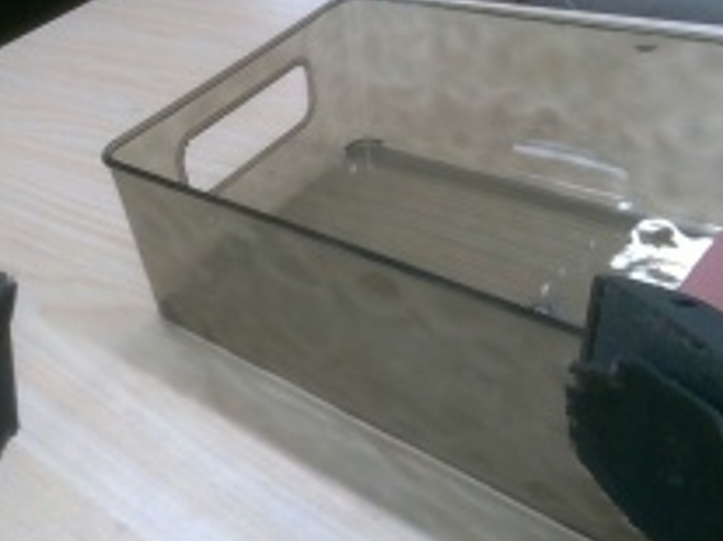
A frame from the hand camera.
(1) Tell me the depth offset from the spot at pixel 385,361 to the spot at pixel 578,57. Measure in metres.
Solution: 0.084
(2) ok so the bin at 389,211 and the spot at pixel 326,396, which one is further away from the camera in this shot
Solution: bin at 389,211
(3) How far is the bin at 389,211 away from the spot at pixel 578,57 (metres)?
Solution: 0.096
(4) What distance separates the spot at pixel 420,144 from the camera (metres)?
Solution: 0.373
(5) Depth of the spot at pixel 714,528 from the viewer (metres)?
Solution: 0.081
